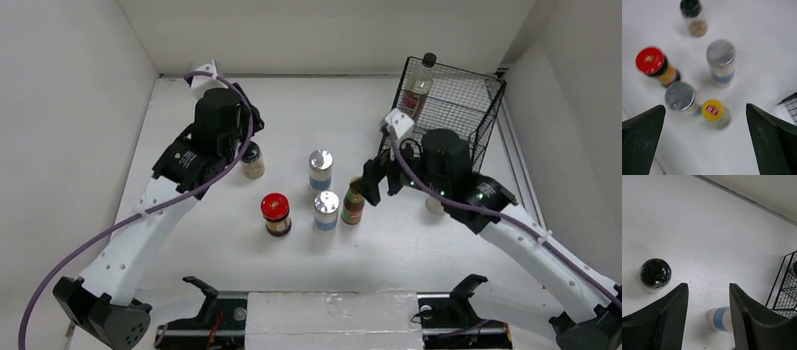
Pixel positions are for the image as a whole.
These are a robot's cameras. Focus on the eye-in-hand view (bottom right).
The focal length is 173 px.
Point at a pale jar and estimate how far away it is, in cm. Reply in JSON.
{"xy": [654, 274], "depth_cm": 31.3}
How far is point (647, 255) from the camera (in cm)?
43.2
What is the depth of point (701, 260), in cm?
48.8
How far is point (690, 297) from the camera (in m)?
0.451
